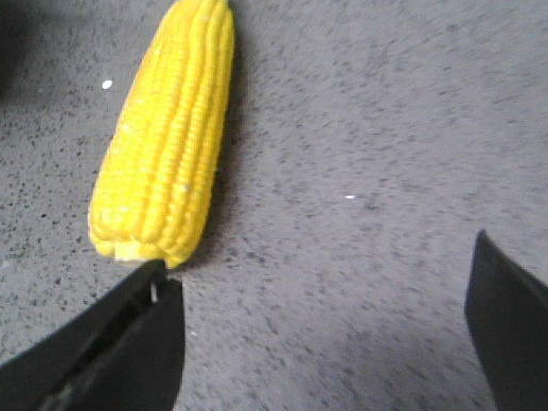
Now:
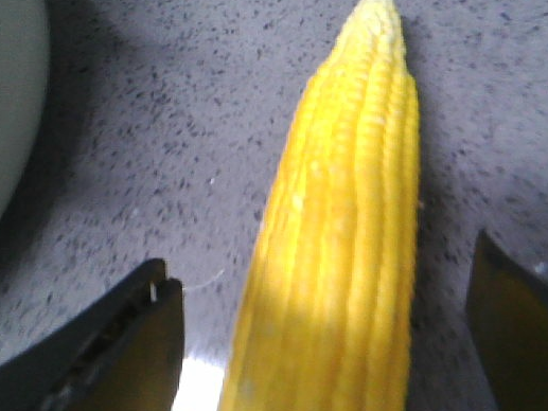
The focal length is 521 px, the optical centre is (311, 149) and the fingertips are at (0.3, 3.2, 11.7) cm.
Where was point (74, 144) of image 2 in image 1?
[11, 71]
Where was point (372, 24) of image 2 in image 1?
out of view
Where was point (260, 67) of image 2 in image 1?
[143, 25]
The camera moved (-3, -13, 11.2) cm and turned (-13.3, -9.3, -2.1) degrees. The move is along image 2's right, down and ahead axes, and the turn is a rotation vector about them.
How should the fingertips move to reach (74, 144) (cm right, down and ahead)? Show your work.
In image 1: (11, 71)
Lens distortion: small
With the camera's turn undone = (11, 71) rotated by (13.3, 9.3, 2.1) degrees = (105, -58)
Shift in y = -58 - 144 = -202 px
Pixels from centre = -58 - 149 = -207 px
Depth = (focal length * move down - pixels from centre * move ahead) / shift = (521 * (-13) - (-207) * 11.2) / (-202) = (-6773 - (-2318.4)) / (-202) = -4454.6 / (-202) = 22.1 cm
Right of the camera = (x - centre x) * depth / focal length = (74 - 311) * 22.1 / 521 = -10.1 cm
Down from the camera = (y - centre y) * depth / focal length = (144 - 149) * 22.1 / 521 = -0.2 cm
From the fingertips = (right, down, depth) - fingertips = (-10.1, -0.2, 22.1) - (0.3, 3.2, 11.7) = (-10.4, -3.4, 10.4) cm
Between the fingers? no
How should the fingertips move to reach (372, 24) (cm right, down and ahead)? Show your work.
In image 1: out of view, so can't triangulate
Depth ≈ 18.2 cm
Right of the camera = (x - centre x) * depth / focal length = (372 - 311) * 18.2 / 521 = 2.1 cm
Down from the camera = (y - centre y) * depth / focal length = (24 - 149) * 18.2 / 521 = -4.4 cm
From the fingertips = (right, down, depth) - fingertips = (2.1, -4.4, 18.2) - (0.3, 3.2, 11.7) = (1.8, -7.6, 6.5) cm
Between the fingers? no
